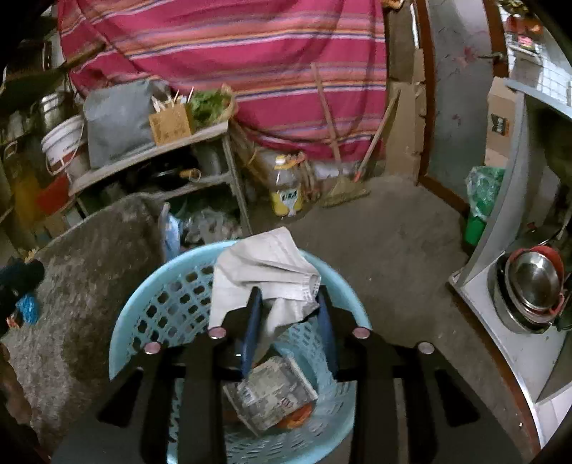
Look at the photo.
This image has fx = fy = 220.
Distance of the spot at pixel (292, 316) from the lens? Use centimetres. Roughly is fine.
Approximately 11 cm.

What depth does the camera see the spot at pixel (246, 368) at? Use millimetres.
Approximately 66 mm.

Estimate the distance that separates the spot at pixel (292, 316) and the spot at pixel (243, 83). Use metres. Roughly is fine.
Approximately 1.15 m.

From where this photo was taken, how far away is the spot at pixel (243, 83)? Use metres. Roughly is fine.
Approximately 0.90 m.

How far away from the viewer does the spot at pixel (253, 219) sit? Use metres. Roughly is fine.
Approximately 1.16 m.

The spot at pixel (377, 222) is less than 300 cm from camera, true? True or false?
True.

